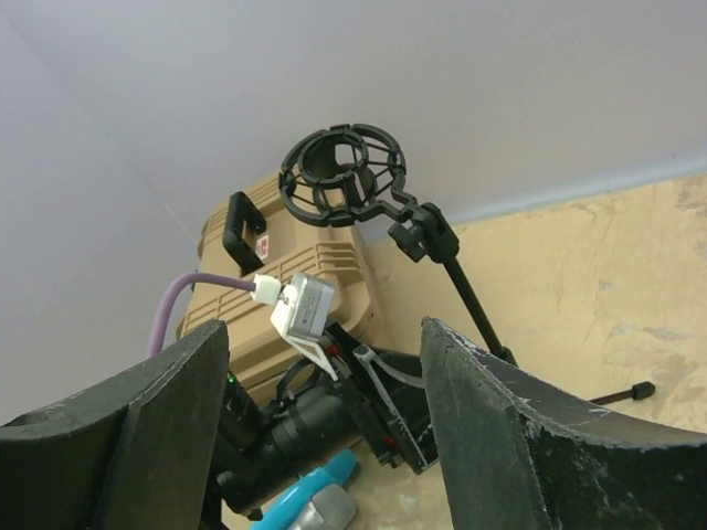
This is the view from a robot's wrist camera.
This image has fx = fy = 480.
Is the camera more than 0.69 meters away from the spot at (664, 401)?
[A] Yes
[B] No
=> B
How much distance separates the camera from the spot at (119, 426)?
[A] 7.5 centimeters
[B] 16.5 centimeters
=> A
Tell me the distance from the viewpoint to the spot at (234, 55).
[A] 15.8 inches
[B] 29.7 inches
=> B
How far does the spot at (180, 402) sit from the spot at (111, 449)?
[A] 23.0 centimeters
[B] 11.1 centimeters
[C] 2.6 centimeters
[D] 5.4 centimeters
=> C
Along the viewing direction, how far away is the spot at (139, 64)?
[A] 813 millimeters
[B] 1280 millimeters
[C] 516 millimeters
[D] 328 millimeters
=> A
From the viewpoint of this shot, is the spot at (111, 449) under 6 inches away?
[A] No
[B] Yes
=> B
